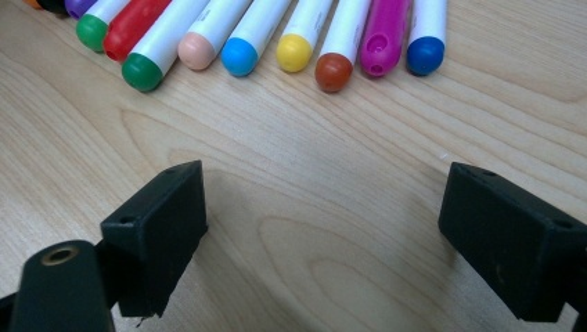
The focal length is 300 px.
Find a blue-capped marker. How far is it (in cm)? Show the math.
Location: (428, 43)
Endpoints: (409, 36), (445, 38)
Size in the image = √((445 − 409)² + (38 − 36)²) = 36 px
Real size ≈ 1.4 cm
Depth = focal length × real size ÷ size in the image = 300 × 1.4 ÷ 36 = 11.7 cm
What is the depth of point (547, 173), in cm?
11.1
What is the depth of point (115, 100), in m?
0.13
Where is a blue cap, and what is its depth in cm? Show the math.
Location: (238, 57)
Endpoints: (225, 44), (251, 69)
Size in the image = √((251 − 225)² + (69 − 44)²) = 36 px
Real size ≈ 1.4 cm
Depth = focal length × real size ÷ size in the image = 300 × 1.4 ÷ 36 = 11.7 cm
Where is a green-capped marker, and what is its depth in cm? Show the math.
Location: (141, 72)
Endpoints: (129, 84), (151, 62)
Size in the image = √((151 − 129)² + (84 − 62)²) = 31 px
Real size ≈ 1.3 cm
Depth = focal length × real size ÷ size in the image = 300 × 1.3 ÷ 31 = 12.6 cm
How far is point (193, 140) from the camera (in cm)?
11.8
